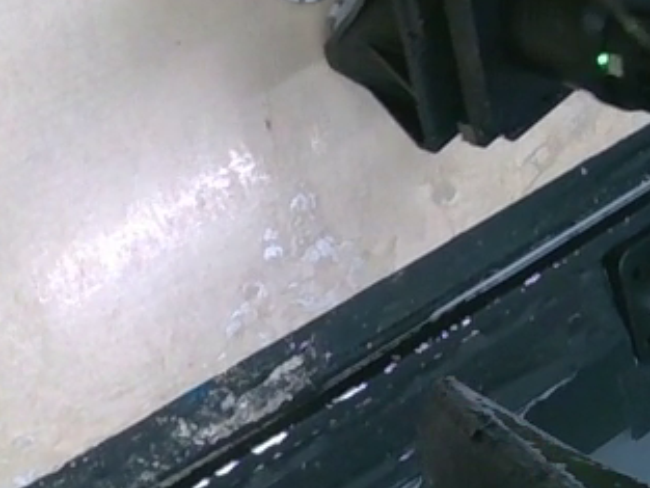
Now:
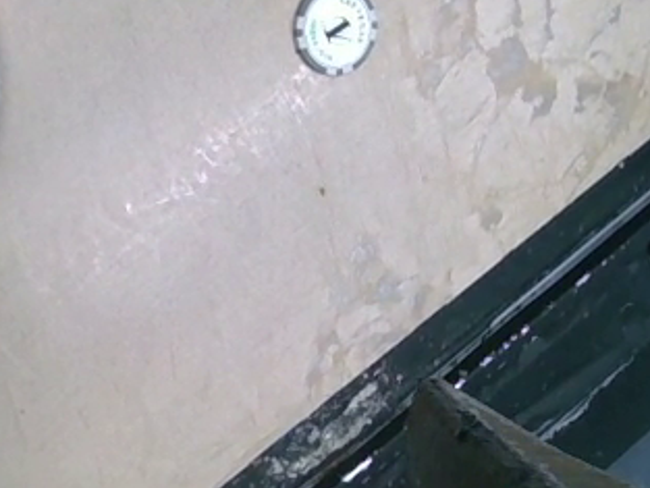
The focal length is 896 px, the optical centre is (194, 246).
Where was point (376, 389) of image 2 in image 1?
[302, 363]
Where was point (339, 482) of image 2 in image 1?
[248, 454]
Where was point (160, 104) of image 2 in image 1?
out of view
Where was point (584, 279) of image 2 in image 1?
[534, 279]
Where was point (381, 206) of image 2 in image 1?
[329, 154]
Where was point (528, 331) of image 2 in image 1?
[469, 323]
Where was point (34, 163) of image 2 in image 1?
out of view
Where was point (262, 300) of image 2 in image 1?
[189, 231]
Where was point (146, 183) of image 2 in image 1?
[79, 75]
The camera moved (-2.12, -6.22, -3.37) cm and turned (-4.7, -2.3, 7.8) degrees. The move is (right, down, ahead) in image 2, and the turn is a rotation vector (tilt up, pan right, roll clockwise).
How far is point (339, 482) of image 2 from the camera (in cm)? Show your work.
In image 1: (248, 454)
Lens distortion: small
Without the rotation = (248, 454) rotated by (4.7, 2.3, -7.8) degrees = (306, 367)
Parallax in y = 367 − 482 = -115 px
Pixels from centre = 367 − 246 = 121 px
Depth = (focal length × move down − pixels from centre × move ahead) / parallax = (896 × (-6.22) − 121 × (-3.37)) / (-115) = (-5573.12 − (-407.77)) / (-115) = -5165.35 / (-115) = 44.9 cm
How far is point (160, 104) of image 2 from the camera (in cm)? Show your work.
In image 1: out of view, so can't triangulate
Depth ≈ 36.9 cm
